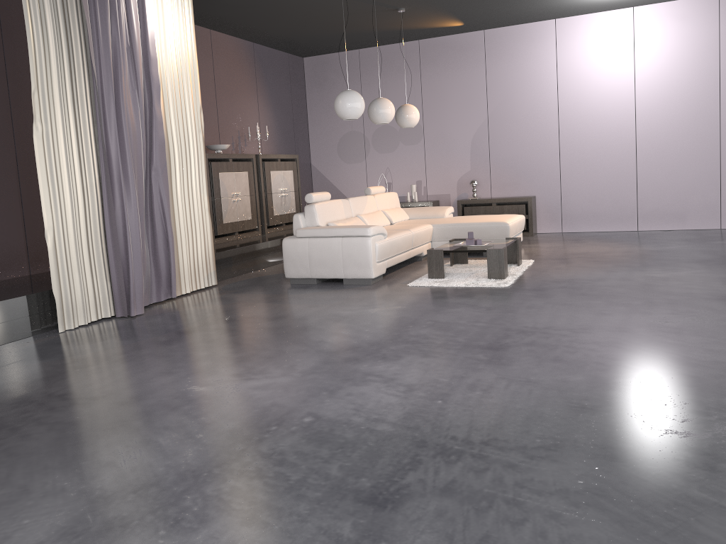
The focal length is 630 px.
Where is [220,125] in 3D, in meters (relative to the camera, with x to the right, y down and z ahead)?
(-1.88, -1.52, 8.25)

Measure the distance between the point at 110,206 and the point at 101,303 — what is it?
2.52 feet

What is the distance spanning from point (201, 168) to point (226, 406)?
366 cm

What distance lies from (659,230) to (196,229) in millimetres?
6195

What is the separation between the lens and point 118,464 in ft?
7.50

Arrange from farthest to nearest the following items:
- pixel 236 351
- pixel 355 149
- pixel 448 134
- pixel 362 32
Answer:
pixel 355 149 > pixel 448 134 > pixel 362 32 > pixel 236 351

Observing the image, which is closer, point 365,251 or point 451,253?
point 365,251

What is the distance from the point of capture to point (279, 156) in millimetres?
8852

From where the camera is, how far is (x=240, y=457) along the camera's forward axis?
2279 mm

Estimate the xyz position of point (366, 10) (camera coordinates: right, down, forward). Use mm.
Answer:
(48, -2815, 7655)

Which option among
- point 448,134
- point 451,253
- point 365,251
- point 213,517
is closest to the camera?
point 213,517

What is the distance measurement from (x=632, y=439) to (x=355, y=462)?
0.98 meters

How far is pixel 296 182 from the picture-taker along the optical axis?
9253 mm

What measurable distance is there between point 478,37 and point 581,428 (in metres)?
7.83

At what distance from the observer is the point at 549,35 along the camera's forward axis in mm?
8803

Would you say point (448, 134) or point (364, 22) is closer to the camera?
point (364, 22)

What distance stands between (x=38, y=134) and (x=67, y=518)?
10.7 ft

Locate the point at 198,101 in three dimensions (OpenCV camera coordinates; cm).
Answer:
(-158, -134, 604)

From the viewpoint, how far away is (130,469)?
87.9 inches

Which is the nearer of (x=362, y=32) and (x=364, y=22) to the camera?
(x=364, y=22)

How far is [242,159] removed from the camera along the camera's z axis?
8059 millimetres

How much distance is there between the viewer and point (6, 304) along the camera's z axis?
170 inches

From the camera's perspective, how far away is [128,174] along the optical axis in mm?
4935
